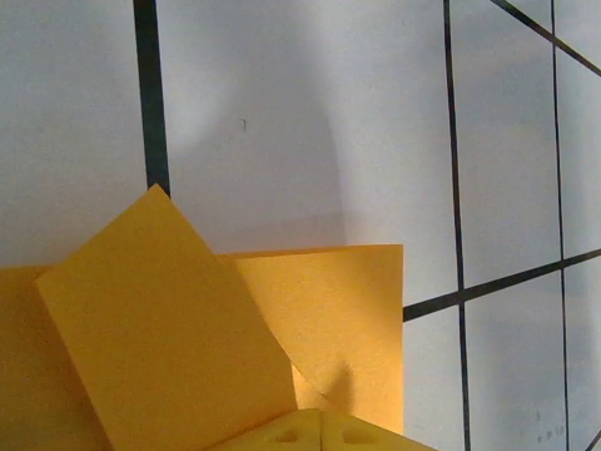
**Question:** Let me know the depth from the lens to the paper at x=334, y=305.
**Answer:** 3.8 in

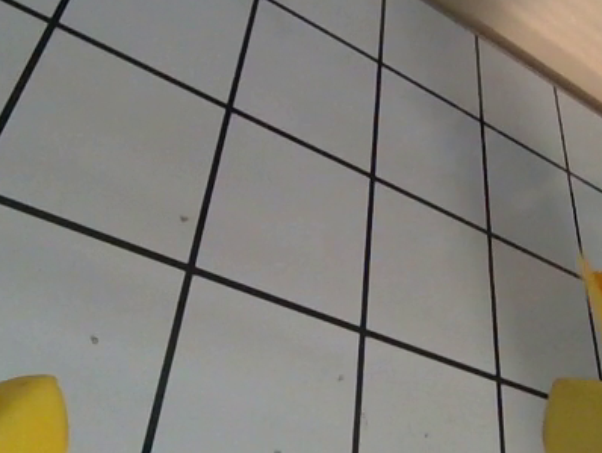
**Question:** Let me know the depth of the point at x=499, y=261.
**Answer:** 15.9 in

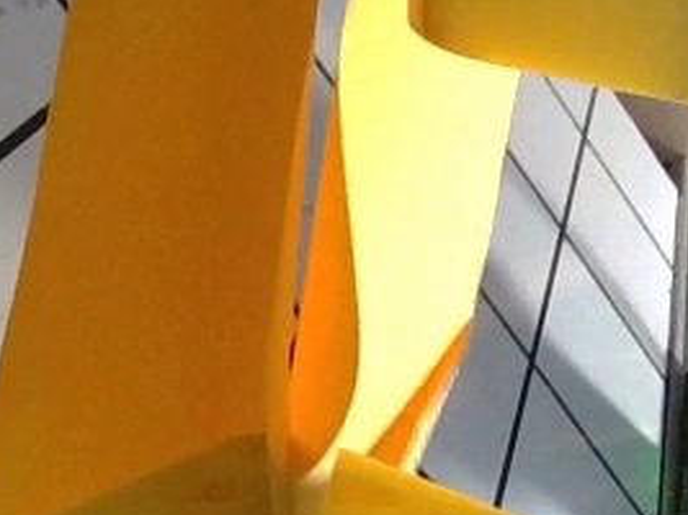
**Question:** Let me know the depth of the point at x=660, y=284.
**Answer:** 23.3 in

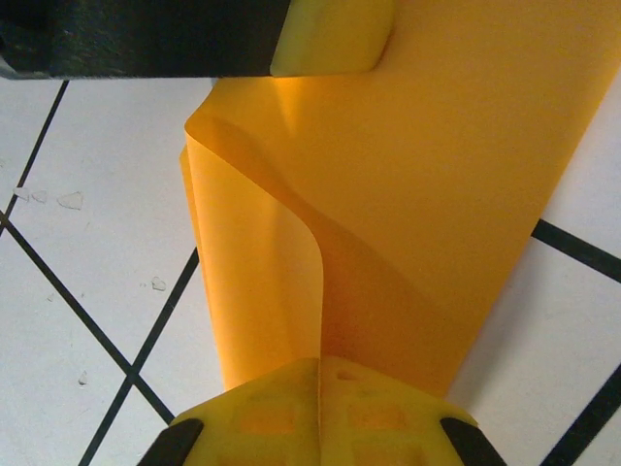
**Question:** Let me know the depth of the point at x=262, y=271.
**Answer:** 4.0 in

